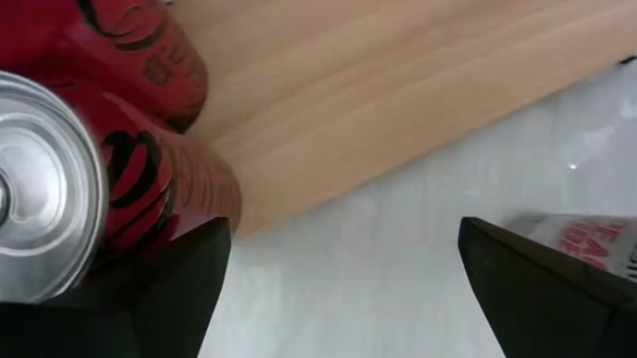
Check whether the red can @ (80,24) sits less than 6 cm away from the jaw tips.
[A] Yes [B] No
B
